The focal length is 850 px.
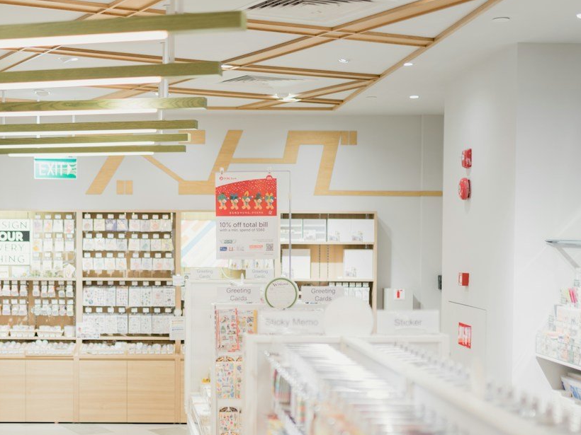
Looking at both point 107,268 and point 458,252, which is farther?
point 107,268

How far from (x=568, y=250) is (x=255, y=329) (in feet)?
8.96

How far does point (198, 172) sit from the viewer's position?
10367 mm

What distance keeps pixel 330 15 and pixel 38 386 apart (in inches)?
229

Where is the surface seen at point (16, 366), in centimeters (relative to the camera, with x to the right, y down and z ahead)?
(-318, 173, 956)

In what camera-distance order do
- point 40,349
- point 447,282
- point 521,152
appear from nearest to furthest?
point 521,152
point 447,282
point 40,349

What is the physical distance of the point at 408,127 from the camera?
10701 millimetres

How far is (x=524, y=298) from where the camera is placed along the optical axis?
6673mm

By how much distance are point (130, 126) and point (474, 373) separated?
182 inches

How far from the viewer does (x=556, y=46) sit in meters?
6.86

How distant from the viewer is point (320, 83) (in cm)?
867

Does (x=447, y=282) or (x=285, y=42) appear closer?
(x=285, y=42)

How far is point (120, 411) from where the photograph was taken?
9.65 metres

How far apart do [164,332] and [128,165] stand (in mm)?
2075

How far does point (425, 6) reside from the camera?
585 cm

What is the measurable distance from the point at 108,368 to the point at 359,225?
11.4 ft

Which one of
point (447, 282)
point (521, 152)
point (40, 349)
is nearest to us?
point (521, 152)

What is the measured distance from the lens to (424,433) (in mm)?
2101

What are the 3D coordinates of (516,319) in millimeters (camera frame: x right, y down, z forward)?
(1695, 780, 6668)

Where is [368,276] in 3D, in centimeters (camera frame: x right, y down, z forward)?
(93, 73, 1047)

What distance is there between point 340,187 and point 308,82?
7.44 ft

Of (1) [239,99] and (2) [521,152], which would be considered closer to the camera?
(2) [521,152]

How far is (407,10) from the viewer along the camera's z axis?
5.95 metres
